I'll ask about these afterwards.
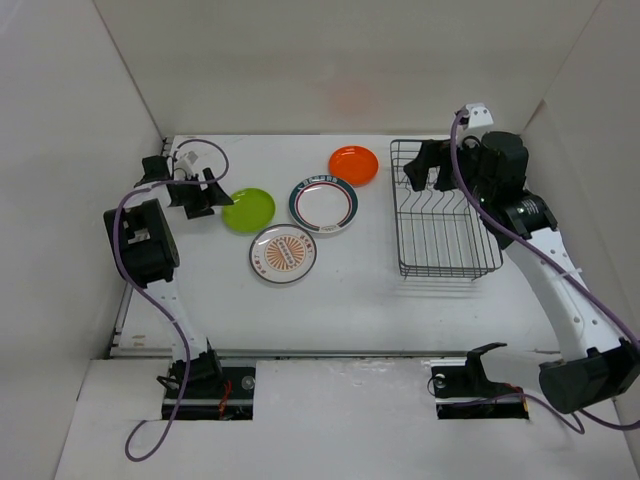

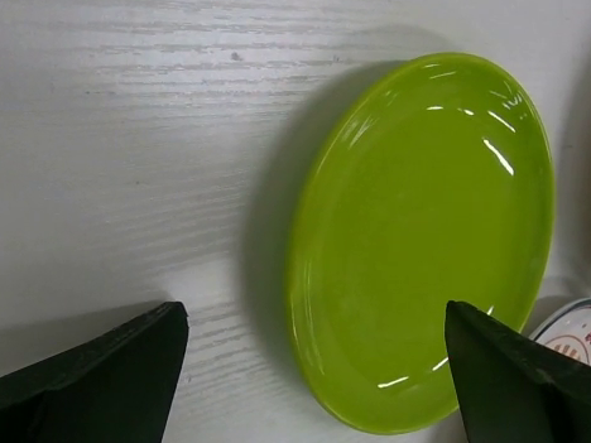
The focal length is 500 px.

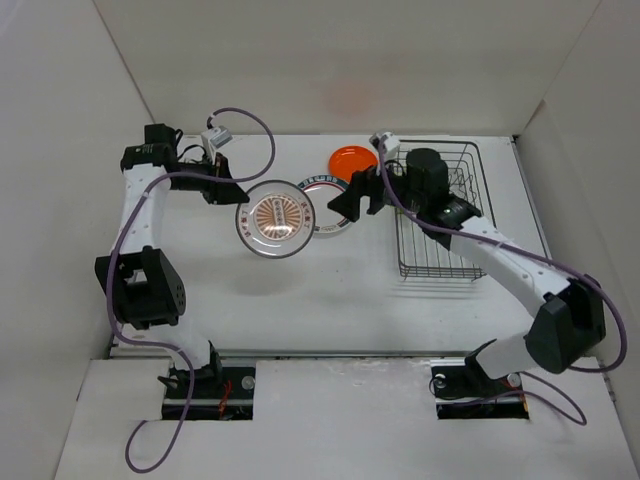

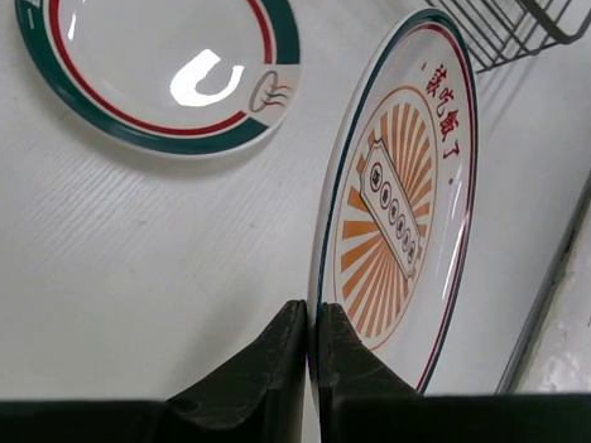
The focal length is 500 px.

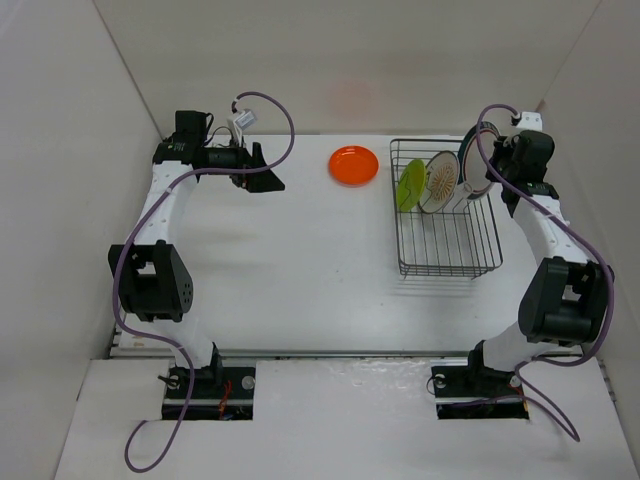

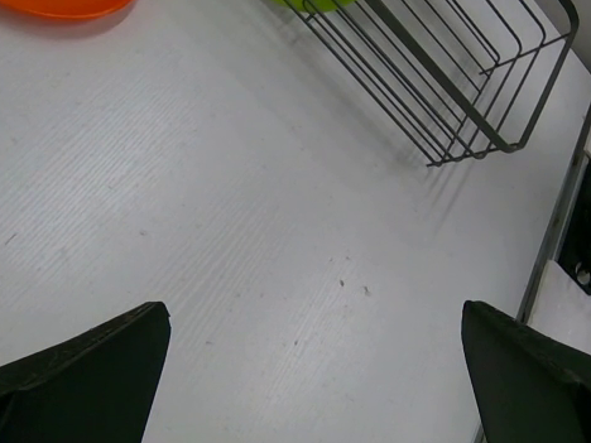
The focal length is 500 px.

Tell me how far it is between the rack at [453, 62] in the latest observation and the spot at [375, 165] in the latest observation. 19.6cm
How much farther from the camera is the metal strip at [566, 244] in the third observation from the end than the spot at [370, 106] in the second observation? 35.7cm
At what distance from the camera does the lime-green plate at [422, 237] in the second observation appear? 19.8cm
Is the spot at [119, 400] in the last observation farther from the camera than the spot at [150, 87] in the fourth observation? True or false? false
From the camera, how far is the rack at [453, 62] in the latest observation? 58.5cm
